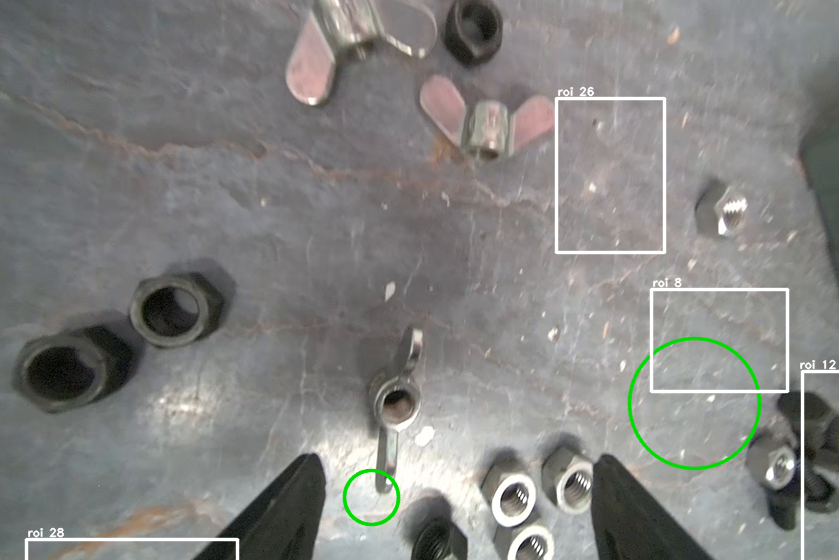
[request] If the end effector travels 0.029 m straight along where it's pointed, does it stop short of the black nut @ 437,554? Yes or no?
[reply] No.
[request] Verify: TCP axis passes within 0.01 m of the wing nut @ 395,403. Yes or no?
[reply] No.
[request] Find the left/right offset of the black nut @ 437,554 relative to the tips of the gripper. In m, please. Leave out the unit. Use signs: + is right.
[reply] -0.005
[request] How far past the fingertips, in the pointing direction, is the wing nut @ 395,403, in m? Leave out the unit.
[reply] 0.033
